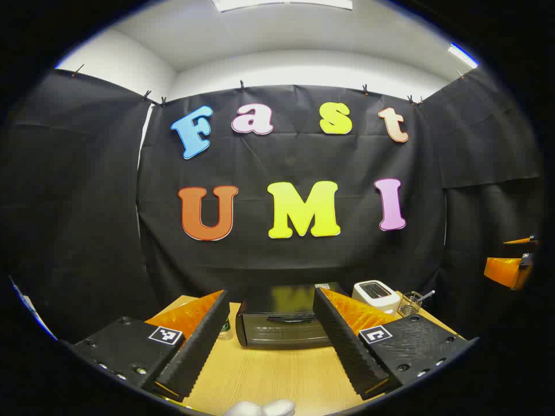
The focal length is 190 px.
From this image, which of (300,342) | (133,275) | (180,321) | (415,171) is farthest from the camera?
(415,171)

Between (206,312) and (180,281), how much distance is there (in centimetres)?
90.4

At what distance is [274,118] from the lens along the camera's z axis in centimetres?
85.8

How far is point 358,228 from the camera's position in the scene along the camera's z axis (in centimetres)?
79.9

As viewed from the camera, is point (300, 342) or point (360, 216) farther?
point (360, 216)

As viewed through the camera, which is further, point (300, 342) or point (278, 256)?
point (278, 256)

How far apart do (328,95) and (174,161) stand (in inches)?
38.19

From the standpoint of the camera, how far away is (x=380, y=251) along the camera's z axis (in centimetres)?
77.4

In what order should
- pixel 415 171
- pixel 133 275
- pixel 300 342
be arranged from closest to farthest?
pixel 300 342 < pixel 133 275 < pixel 415 171

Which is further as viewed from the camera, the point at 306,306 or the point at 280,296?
the point at 280,296

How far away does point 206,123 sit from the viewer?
33.16 inches

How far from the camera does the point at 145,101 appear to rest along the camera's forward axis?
736mm

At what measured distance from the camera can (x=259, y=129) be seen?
850 millimetres

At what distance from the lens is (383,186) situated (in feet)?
2.634

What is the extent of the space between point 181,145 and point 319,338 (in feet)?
3.608

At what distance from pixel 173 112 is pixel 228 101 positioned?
35.1 cm

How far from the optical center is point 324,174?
848 mm

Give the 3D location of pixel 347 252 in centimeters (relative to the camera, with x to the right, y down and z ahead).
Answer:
(32.2, 23.2, 78.6)

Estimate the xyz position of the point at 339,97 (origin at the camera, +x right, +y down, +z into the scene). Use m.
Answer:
(0.373, -0.757, 0.877)

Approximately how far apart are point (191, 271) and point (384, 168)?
1148mm

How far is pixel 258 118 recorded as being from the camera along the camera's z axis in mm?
853

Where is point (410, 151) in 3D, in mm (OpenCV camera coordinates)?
(735, -358, 778)

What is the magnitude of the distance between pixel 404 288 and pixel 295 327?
0.762m
